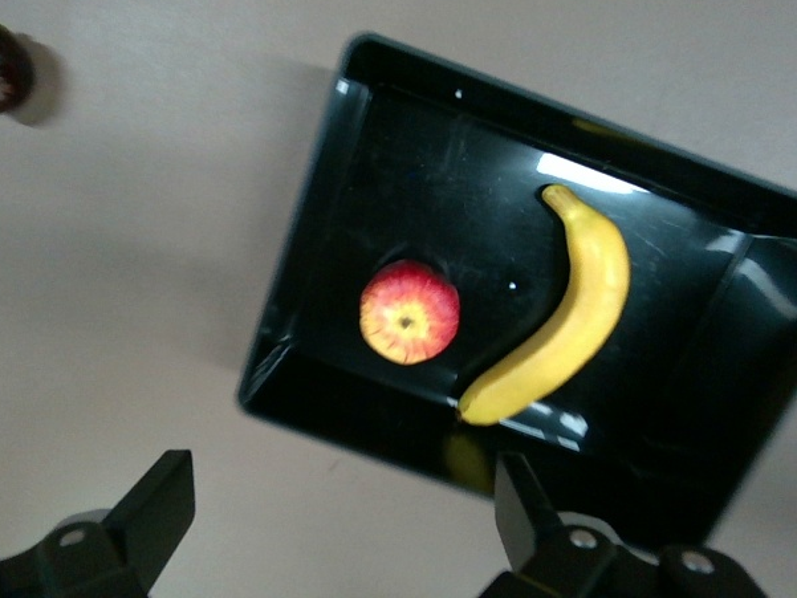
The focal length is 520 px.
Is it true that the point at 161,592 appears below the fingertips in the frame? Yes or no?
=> Yes.
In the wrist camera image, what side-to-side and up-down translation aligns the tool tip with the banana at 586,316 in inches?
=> 6.1 inches to the right and 0.9 inches up.
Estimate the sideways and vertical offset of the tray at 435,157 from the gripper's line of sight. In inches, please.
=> 2.1 inches to the right and 5.4 inches up.
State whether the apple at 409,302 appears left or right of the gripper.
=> Right.
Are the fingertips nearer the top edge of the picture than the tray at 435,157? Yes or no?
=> No.
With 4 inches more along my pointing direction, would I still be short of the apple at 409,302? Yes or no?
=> Yes.
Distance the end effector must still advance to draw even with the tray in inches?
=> Roughly 8.8 inches.
